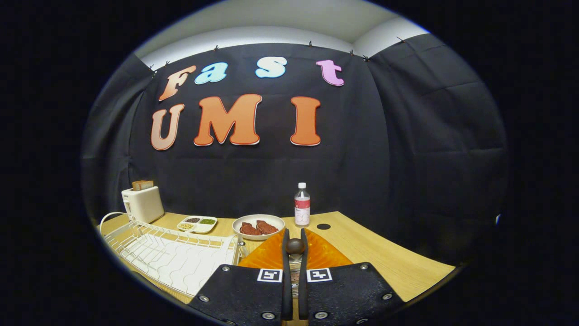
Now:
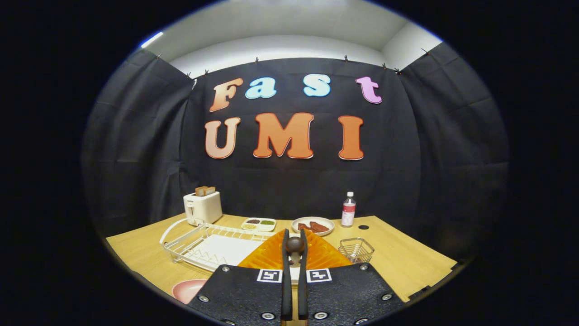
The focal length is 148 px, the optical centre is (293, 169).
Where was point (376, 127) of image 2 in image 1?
[336, 110]
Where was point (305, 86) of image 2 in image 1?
[257, 68]
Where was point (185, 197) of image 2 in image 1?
[123, 192]
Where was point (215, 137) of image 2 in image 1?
[160, 127]
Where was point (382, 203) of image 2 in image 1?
[346, 197]
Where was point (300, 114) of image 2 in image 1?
[247, 95]
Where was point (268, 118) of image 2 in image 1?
[211, 102]
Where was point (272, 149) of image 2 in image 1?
[213, 136]
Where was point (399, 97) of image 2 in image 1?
[364, 81]
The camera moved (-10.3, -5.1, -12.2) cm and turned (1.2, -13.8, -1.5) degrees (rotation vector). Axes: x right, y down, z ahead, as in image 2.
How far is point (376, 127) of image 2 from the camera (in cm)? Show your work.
Same point in image 1: (336, 110)
Lens distortion: too large to triangulate
Estimated depth ≈ 78.2 cm
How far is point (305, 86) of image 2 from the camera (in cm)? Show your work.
Same point in image 1: (257, 68)
Lens distortion: too large to triangulate
Estimated depth ≈ 82.7 cm
